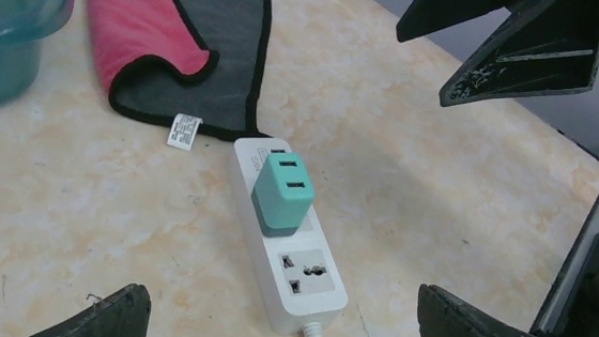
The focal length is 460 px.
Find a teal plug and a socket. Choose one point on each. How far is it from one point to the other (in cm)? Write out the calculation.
Teal plug: pixel (285, 189), depth ≈ 29.4 cm
Socket: pixel (297, 273), depth ≈ 31.7 cm
Difference across the image ≈ 5.5 cm
Depth difference = 31.7 - 29.4 = 2.3 cm
Straight-line distance = √(difference across the image² + depth difference²) = √(5.5² + 2.3²) = 6.0 cm
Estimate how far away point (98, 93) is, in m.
0.40
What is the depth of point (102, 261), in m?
0.31
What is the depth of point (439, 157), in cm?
48.4
